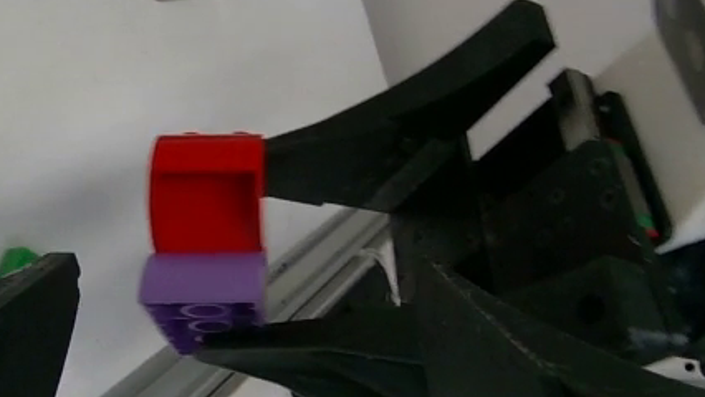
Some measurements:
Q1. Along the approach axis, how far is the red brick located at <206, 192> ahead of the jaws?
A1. about 1.4in

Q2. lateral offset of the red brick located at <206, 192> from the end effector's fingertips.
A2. left by 0.5in

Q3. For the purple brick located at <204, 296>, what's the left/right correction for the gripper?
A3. left by 0.4in

